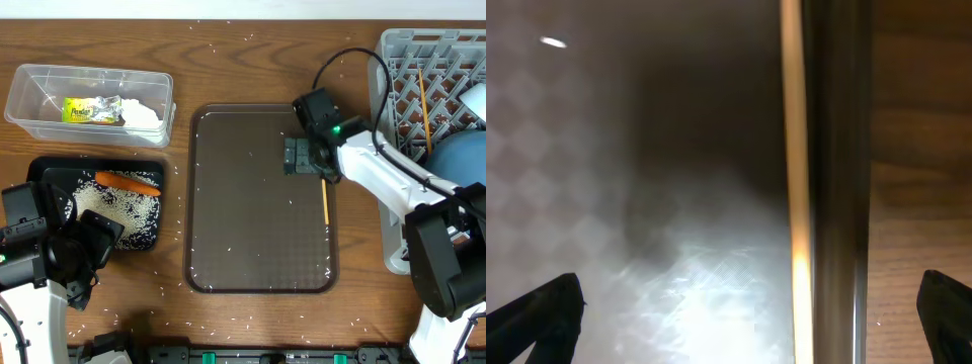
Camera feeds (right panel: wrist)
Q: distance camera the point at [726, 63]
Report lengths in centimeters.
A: around 11 cm
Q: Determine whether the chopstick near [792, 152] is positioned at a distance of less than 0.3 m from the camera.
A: yes
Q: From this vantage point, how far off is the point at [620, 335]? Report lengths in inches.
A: around 5 in
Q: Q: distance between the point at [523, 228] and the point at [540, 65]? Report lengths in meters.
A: around 0.06 m
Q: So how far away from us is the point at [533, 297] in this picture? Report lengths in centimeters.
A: around 8 cm
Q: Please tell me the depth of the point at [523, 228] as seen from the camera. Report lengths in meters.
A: around 0.13 m
